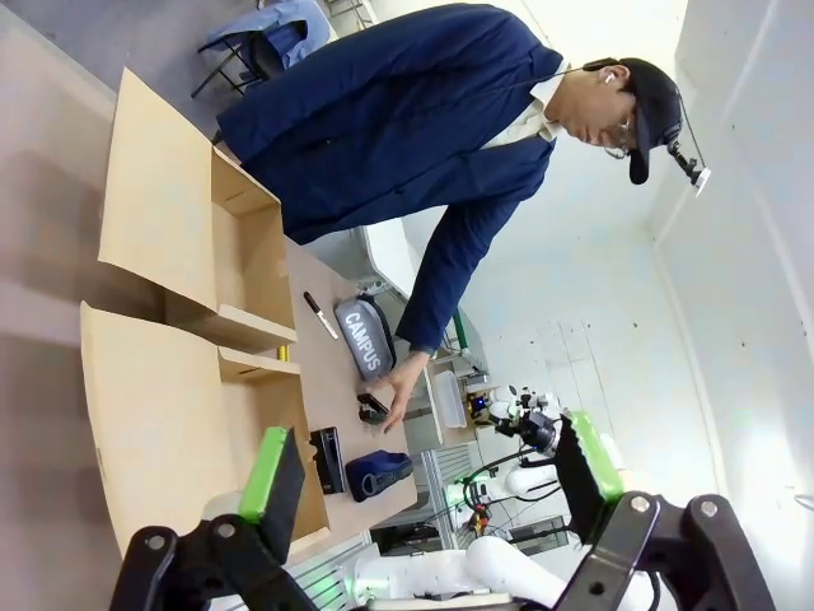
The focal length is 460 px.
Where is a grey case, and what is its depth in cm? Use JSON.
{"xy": [363, 323], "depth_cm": 107.3}
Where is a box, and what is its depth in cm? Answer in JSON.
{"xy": [191, 223], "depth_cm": 46.6}
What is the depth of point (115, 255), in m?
0.329
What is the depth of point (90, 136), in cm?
42.9
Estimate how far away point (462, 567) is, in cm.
93.6
